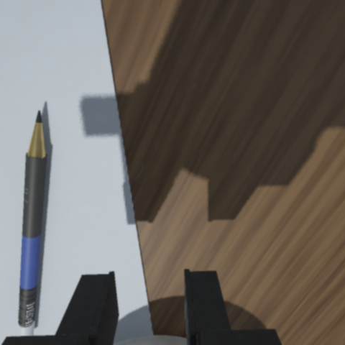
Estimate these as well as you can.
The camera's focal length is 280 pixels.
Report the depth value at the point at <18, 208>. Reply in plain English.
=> Somewhere near 5.5 in.
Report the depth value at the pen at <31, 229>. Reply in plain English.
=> Somewhere near 5.2 in.
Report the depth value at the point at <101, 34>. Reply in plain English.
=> Somewhere near 4.4 in.
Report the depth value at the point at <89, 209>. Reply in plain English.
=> Somewhere near 5.5 in.
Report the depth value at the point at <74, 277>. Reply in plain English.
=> Somewhere near 6.1 in.
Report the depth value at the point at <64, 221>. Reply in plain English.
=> Somewhere near 5.6 in.
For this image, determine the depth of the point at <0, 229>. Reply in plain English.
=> Close to 5.6 in.
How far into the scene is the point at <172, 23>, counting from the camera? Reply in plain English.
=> Maybe 4.4 in.
